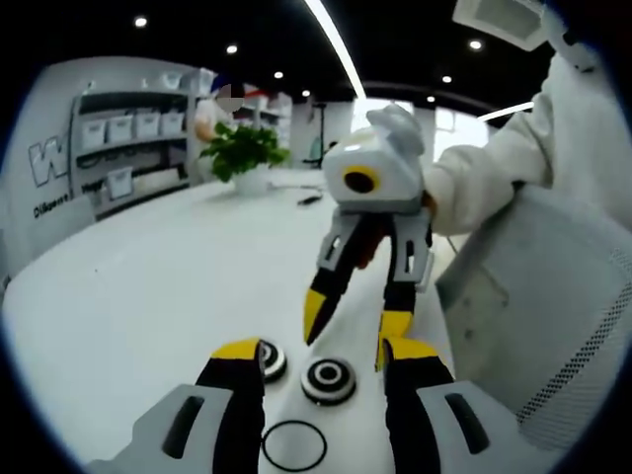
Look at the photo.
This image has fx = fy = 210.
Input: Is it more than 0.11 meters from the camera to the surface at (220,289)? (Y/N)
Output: Y
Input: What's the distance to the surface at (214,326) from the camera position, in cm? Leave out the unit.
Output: 19.3
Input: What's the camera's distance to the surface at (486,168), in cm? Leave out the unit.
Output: 18.9
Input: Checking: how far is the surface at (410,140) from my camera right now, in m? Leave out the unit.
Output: 0.129
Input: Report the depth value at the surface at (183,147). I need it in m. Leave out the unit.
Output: 2.185
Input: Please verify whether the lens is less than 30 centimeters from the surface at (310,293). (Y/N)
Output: Y
